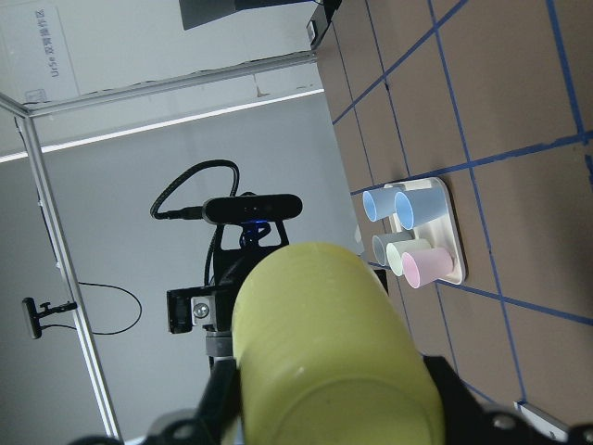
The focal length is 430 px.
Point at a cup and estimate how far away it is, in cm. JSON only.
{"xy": [424, 266], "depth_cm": 87.3}
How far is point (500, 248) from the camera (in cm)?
71.4
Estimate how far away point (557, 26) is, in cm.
49.6
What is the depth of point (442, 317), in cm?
100.2
